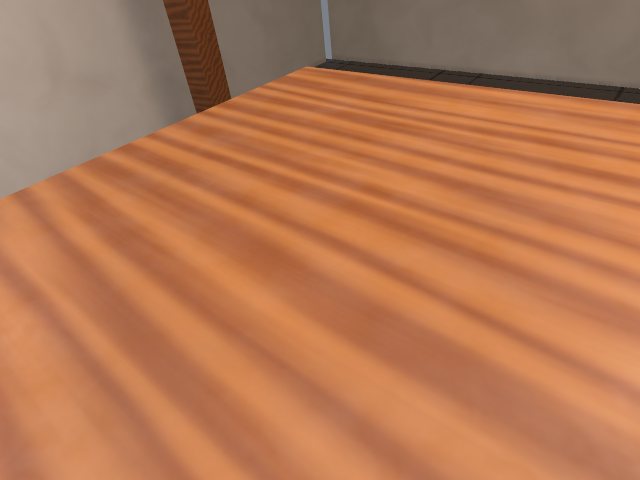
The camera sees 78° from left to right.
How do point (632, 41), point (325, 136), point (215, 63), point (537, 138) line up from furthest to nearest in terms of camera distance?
point (632, 41) > point (215, 63) > point (325, 136) > point (537, 138)

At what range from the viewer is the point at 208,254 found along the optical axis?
30.3 centimetres

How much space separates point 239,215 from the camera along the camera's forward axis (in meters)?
0.341

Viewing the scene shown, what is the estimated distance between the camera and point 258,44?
3.411 meters

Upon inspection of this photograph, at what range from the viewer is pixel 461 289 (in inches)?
9.77

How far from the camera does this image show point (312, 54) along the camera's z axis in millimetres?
3957

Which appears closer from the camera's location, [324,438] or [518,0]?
[324,438]

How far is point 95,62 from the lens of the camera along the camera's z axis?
8.180ft

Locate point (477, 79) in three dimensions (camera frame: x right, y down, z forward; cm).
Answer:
(128.2, -130.7, 323.3)

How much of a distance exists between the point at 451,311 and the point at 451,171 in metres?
0.170

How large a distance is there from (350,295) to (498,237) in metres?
0.118

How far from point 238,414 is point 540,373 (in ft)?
0.499

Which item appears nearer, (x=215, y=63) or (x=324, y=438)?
(x=324, y=438)

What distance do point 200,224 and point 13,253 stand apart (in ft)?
0.513

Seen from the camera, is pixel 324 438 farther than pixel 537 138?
No

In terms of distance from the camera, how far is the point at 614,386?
18.9 centimetres

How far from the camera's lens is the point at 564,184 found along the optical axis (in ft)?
1.074

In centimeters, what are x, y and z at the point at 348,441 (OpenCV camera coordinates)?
(1.3, 9.2, 18.2)

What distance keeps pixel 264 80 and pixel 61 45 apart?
1647mm

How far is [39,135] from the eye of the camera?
94.00 inches

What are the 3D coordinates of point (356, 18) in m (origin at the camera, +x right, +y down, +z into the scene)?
(0.348, -2.111, 3.785)

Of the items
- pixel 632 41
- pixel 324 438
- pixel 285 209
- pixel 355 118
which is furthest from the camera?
pixel 632 41

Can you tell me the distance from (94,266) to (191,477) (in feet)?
0.635
